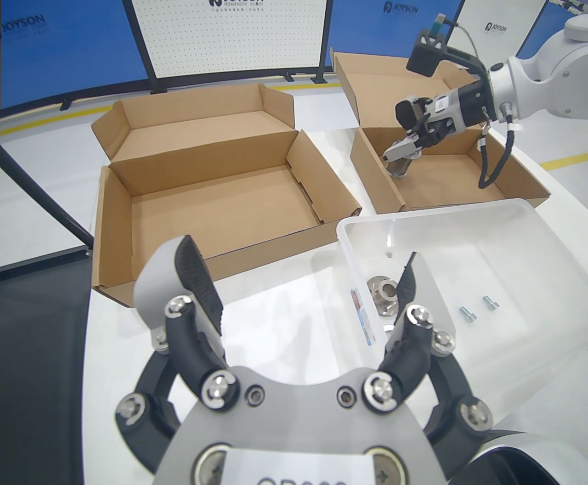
**Question:** What's the camera depth reading for the hub located at (399,168)? Use mm. Leave out the unit.
**Answer:** 432

**Question:** Pixel (155,455) is how far from the camera? Use mm. Leave out the unit.
**Answer:** 56

**Question:** From the camera's point of view, how much farther is pixel (219,218) than pixel (332,373)? Use mm. Leave out the unit.
**Answer:** 109

**Question:** From this vantage point, how far off is pixel (522,367)? Use mm. Leave out the unit.
**Answer:** 264

**Question:** Is pixel (140,138) located more distant from the camera compared to pixel (195,41)?
**Answer:** No

**Question:** If you stretched a string from the hub located at (399,168) straight to pixel (522,367), how long would it be? Use mm. Leave out the unit.
**Answer:** 369

